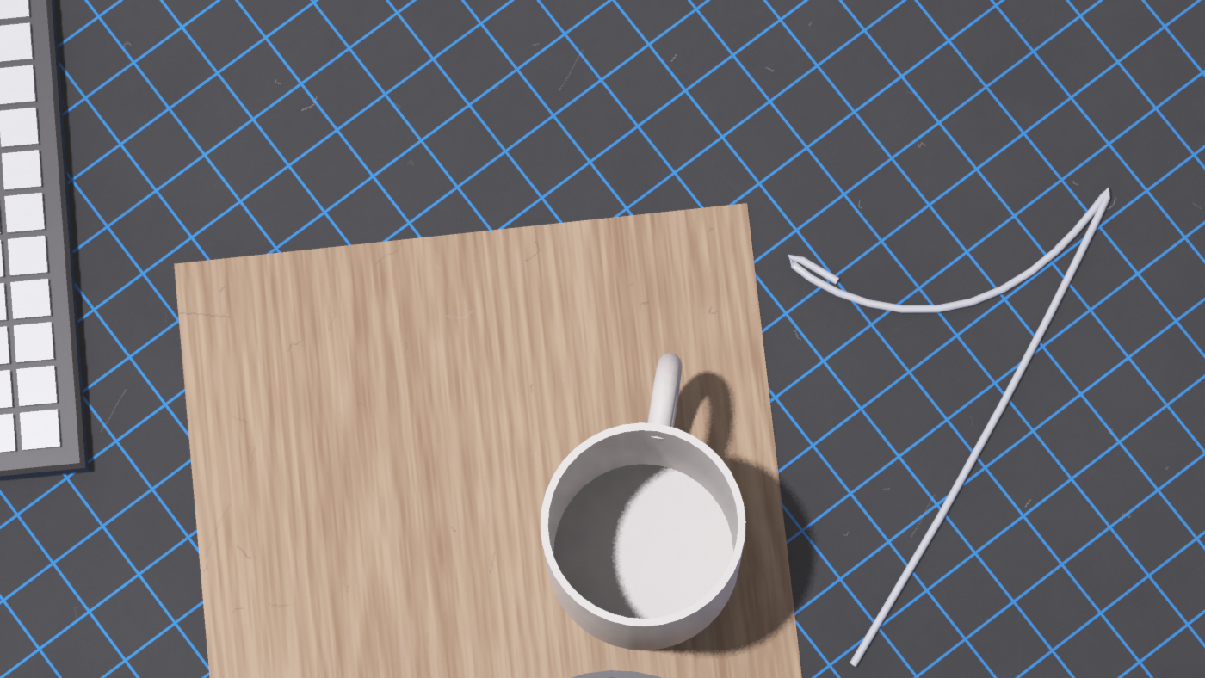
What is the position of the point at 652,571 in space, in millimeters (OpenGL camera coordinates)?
(21, -99, -1591)

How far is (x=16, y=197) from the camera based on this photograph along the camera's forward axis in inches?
63.47

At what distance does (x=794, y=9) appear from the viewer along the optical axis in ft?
5.383

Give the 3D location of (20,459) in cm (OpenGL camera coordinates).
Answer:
(-24.8, -5.1, -159.4)

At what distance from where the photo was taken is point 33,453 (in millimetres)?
1594

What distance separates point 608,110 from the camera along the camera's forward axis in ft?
5.359

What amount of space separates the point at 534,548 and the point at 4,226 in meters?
0.267

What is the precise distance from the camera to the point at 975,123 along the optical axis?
163.0 centimetres

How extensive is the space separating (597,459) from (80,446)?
0.224 metres

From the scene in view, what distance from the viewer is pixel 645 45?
1.639m

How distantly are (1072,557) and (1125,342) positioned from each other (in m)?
0.096

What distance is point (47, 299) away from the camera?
5.261 ft

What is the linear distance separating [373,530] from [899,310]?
24.5 cm

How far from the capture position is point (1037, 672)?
1.586 meters
